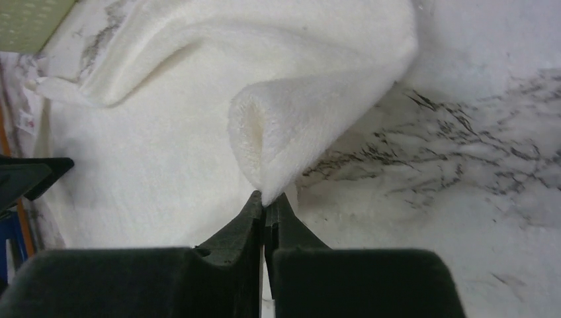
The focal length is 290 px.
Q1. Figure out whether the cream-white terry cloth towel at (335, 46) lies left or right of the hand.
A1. right

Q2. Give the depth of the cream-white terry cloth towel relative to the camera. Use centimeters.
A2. 18.0 centimeters

